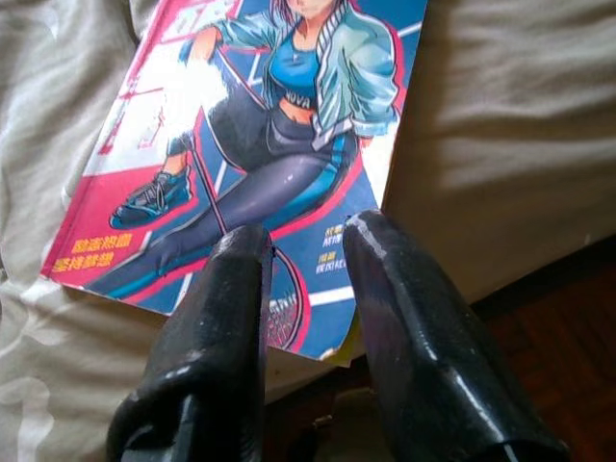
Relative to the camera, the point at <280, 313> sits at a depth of 144 millimetres.
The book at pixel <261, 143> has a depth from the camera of 174 millimetres.
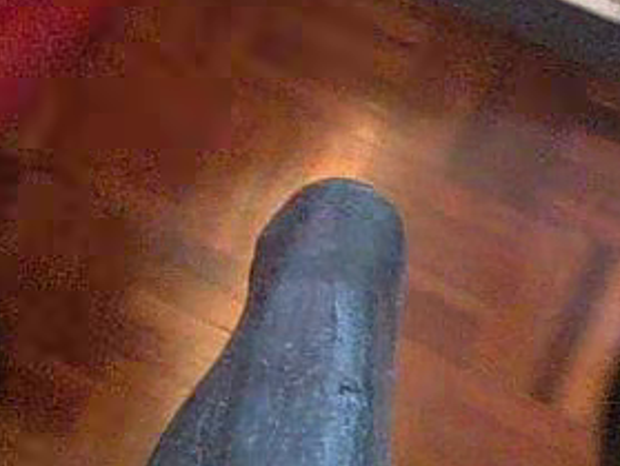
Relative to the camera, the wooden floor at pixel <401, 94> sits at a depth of 647 millimetres.
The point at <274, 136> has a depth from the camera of 663 millimetres.
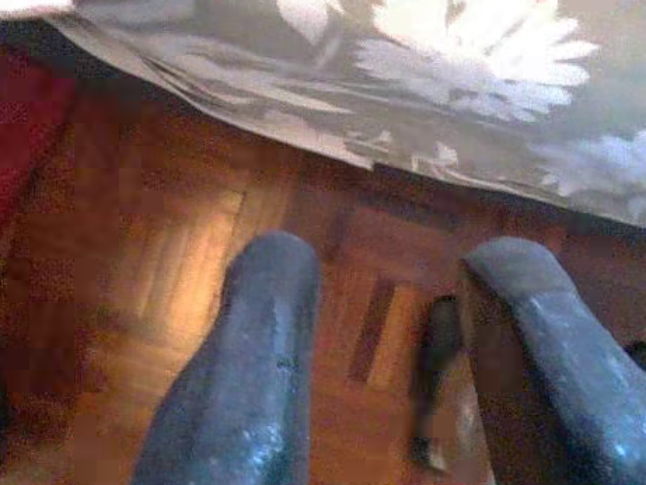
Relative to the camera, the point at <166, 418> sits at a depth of 62 millimetres.
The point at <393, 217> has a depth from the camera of 641 millimetres.
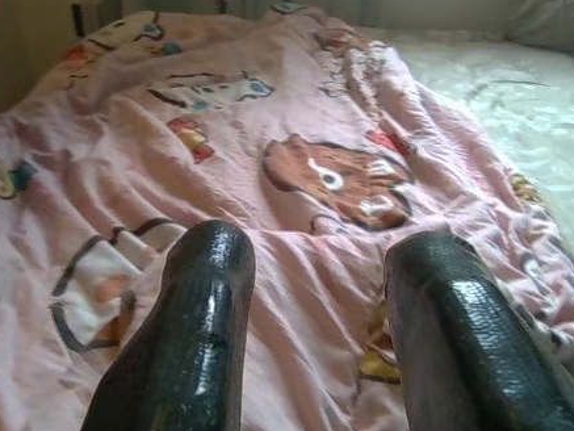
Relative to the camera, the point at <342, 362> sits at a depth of 344 millimetres.
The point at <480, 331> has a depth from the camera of 65 millimetres.
